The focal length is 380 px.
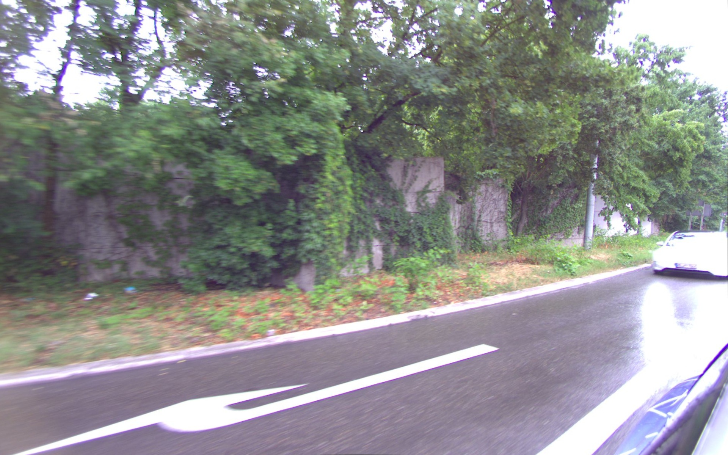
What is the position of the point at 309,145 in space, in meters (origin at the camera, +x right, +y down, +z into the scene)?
(-0.80, -1.23, 6.13)

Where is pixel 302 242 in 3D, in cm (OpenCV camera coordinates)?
(-110, 35, 726)

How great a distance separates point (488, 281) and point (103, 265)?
8172 millimetres

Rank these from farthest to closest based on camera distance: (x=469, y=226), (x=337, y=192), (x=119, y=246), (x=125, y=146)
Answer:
(x=469, y=226) → (x=119, y=246) → (x=337, y=192) → (x=125, y=146)

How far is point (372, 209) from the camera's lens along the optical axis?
10331 millimetres

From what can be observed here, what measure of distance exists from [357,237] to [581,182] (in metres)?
13.3

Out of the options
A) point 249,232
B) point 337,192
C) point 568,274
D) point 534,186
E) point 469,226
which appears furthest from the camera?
point 534,186

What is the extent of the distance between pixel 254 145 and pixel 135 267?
4560 mm

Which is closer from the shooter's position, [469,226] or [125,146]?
[125,146]

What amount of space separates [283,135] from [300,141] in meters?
0.28

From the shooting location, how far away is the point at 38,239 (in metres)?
6.82

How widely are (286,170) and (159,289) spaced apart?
323 centimetres

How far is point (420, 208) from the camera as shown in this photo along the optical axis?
1093 cm

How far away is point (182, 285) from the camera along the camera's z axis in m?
6.83

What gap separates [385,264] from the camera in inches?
420

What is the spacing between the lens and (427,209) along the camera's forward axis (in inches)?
426

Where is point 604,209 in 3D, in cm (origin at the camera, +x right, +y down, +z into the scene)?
(1381, -75, 2122)

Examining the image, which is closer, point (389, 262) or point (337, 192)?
point (337, 192)

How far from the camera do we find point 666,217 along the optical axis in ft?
110

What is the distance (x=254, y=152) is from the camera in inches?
237

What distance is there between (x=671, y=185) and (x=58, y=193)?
3492 cm

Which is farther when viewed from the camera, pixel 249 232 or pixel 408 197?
pixel 408 197

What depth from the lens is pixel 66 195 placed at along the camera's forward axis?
7598 millimetres
